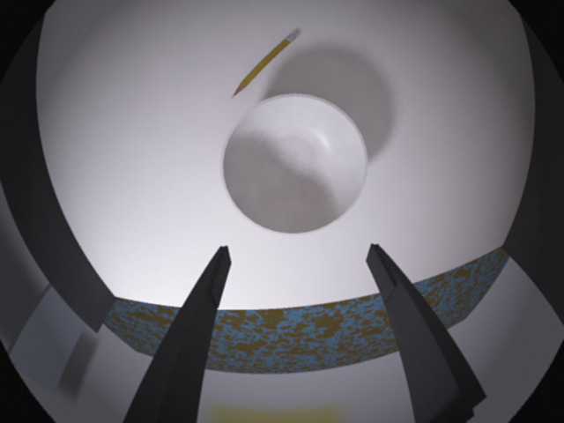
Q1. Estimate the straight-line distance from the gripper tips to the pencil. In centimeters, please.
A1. 20.4 cm

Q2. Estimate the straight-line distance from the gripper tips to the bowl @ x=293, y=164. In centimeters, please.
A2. 15.1 cm

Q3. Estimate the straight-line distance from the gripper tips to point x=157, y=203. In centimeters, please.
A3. 25.9 cm

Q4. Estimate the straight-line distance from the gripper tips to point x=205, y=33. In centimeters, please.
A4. 26.9 cm

